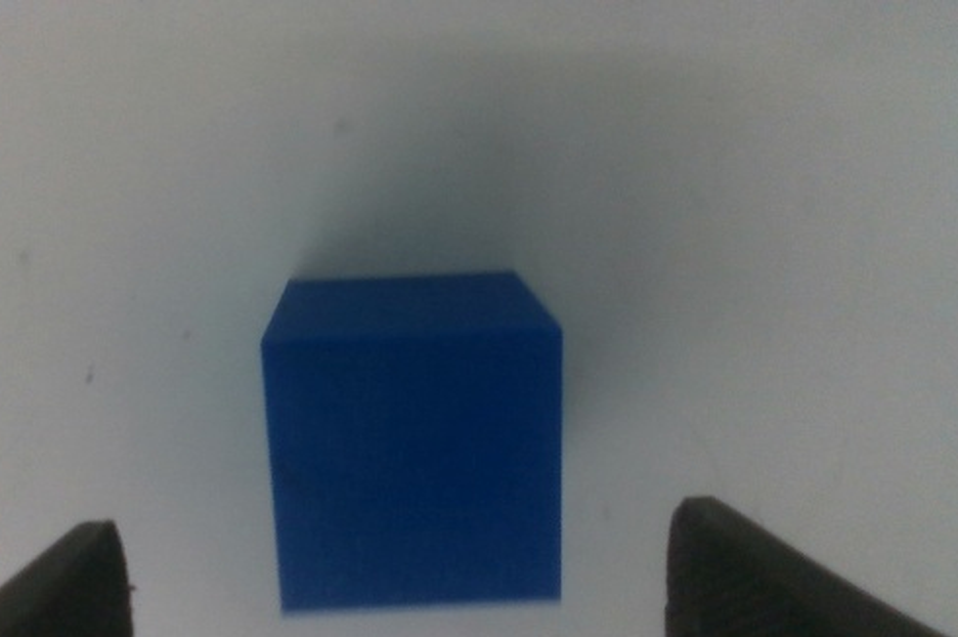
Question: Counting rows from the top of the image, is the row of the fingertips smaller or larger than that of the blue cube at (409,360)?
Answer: larger

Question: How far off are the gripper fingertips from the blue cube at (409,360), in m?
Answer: 0.035 m

